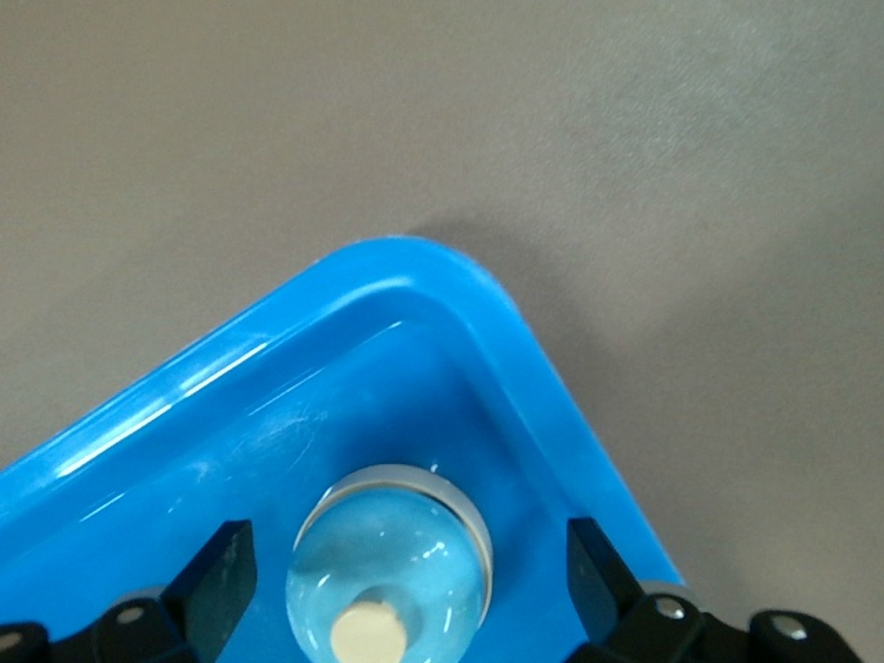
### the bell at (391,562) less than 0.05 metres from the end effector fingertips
Yes.

